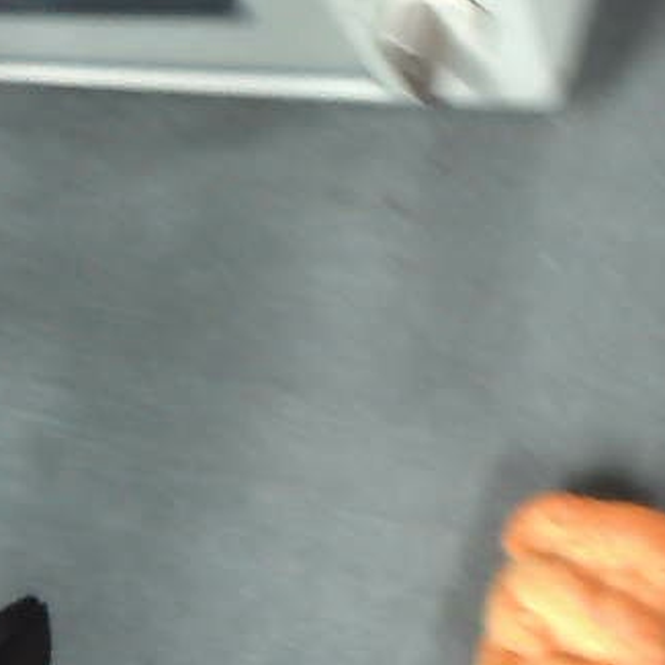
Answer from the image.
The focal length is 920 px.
In 3D, how far are the fingertips from the golden-orange bread at pixel (590, 600)? Answer: 15.1 cm away.
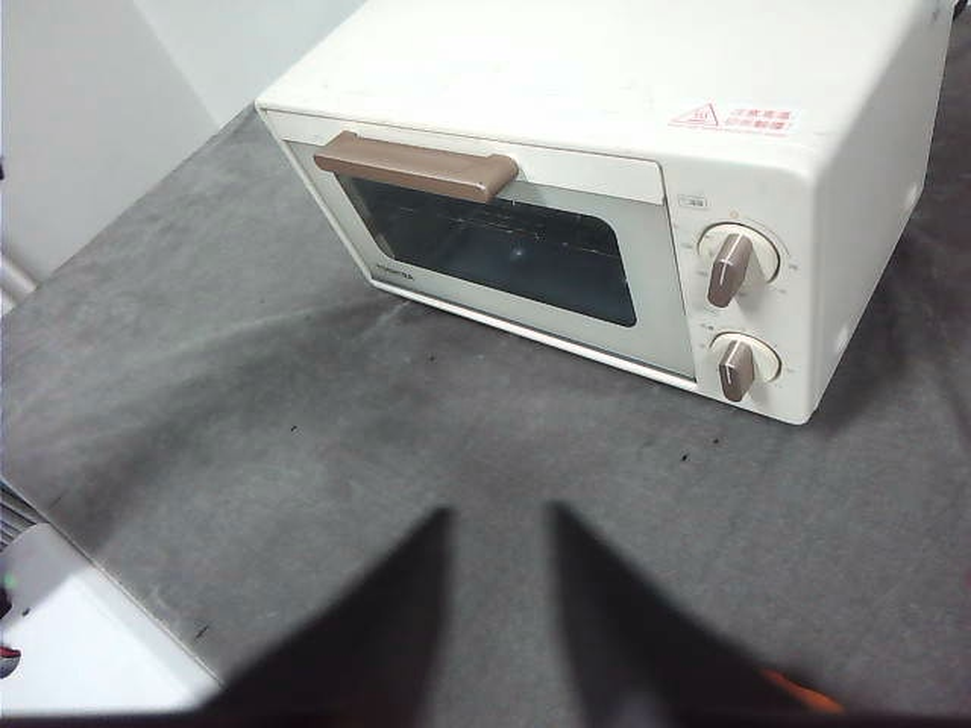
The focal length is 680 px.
In 3D, how far are the fingertips from the handle at pixel (471, 178)? Answer: 25.5 cm away.
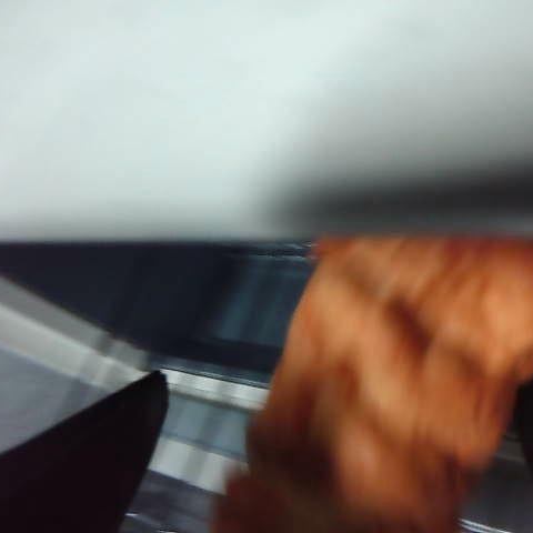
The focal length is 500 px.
In 3D, how far are the fingertips from the golden-orange bread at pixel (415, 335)? Answer: 2.2 cm away.
